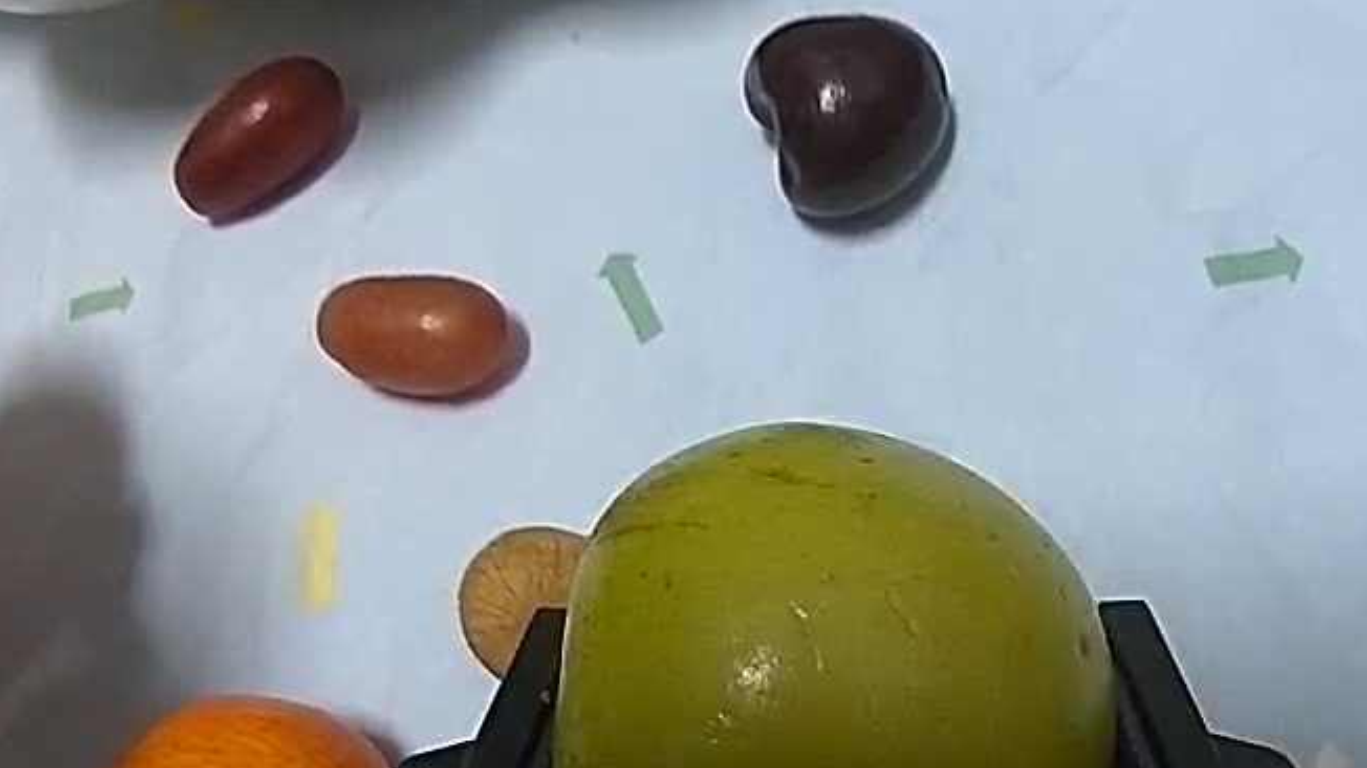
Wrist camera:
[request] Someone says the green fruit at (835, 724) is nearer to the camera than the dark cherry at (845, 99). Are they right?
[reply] yes
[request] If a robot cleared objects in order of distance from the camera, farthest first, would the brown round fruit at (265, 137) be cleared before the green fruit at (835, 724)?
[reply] yes
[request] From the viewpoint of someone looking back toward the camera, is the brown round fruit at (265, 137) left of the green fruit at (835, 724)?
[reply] no
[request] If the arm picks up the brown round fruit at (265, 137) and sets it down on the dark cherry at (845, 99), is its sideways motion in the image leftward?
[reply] no
